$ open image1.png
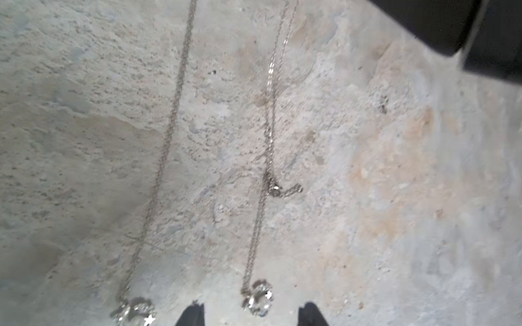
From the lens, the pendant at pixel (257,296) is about 6 in away.
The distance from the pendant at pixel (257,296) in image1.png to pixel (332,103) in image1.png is 4 in.
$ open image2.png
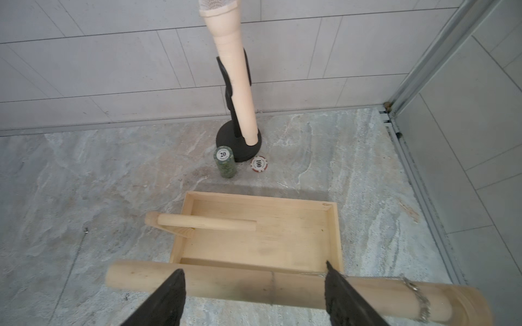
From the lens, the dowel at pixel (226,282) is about 5 in away.
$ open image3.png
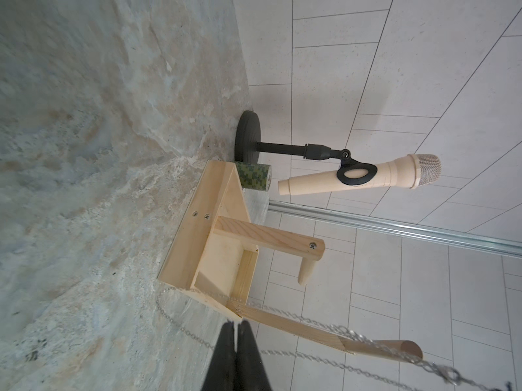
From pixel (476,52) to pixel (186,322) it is 20 in.
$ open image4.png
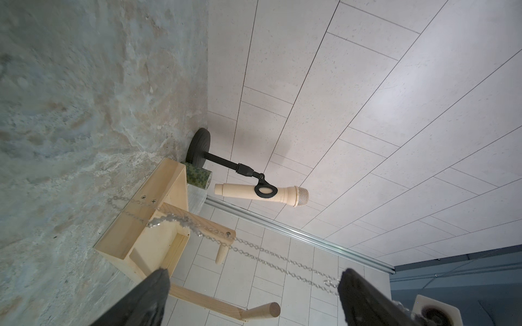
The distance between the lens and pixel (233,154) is 23 in.
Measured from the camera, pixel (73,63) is 5 in away.
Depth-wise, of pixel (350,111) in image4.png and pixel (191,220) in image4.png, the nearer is pixel (191,220) in image4.png.
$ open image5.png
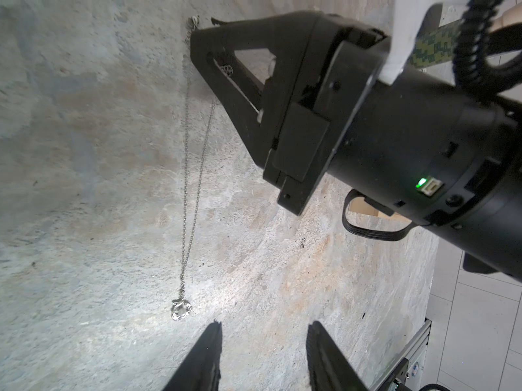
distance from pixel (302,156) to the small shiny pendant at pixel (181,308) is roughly 5 in
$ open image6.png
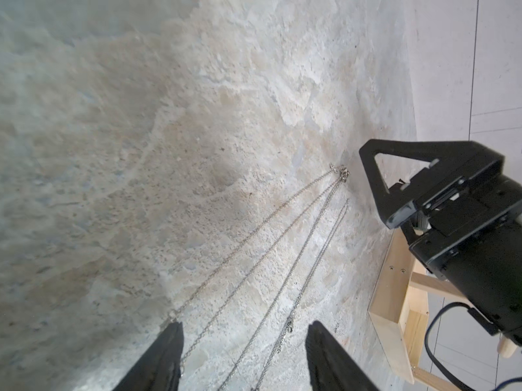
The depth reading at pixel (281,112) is 6 in.
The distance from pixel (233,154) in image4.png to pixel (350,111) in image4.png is 13 in.
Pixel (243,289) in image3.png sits 18 in from the camera.
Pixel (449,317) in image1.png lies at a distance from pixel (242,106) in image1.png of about 8 in.
